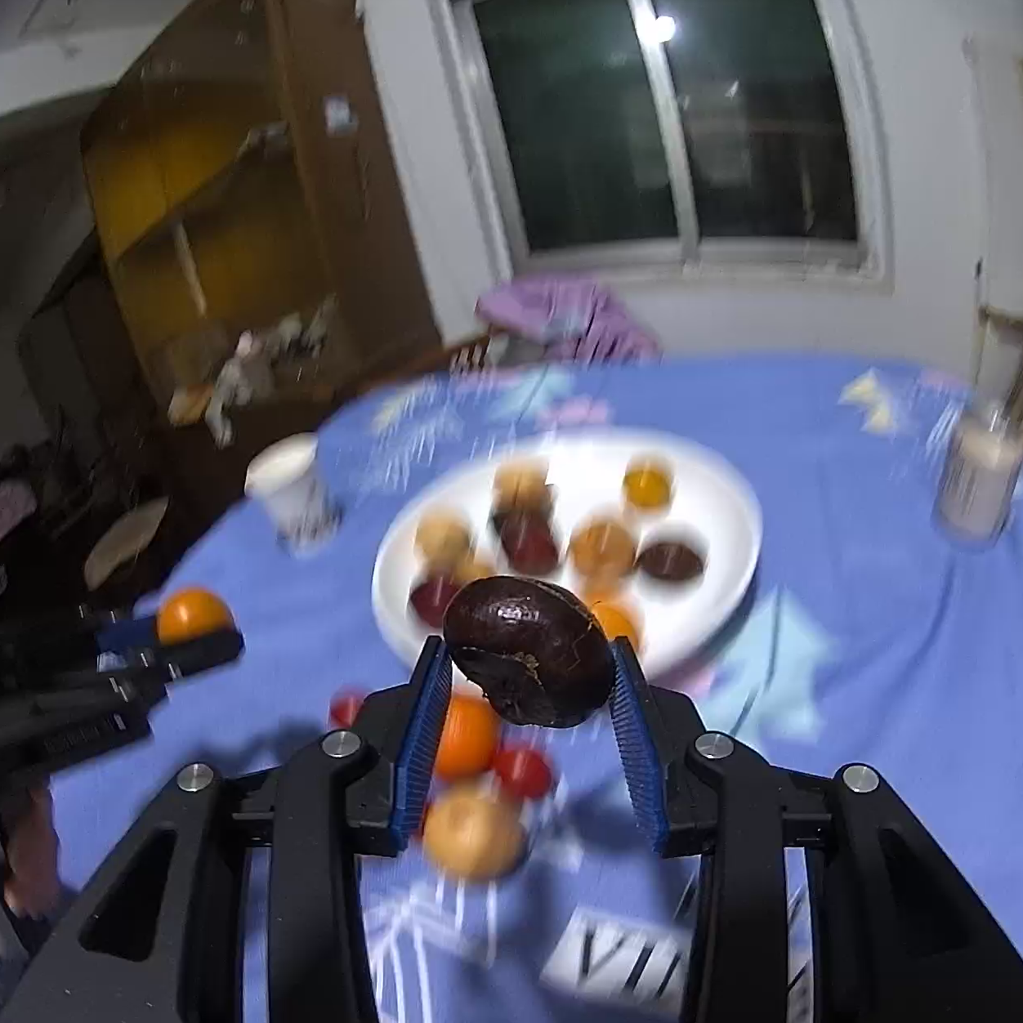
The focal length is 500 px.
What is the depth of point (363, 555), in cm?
41.6
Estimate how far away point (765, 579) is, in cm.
30.2
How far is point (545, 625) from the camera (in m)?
0.103
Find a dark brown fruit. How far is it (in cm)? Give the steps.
Location: (524, 638)
Opposite edges: (475, 582), (588, 715)
Apparent size = √((588 − 475)² + (715 − 582)²) = 175 px
Physical size ≈ 3.9 cm
Depth = focal length × physical size ÷ apparent size = 500 × 3.9 ÷ 175 = 11.1 cm
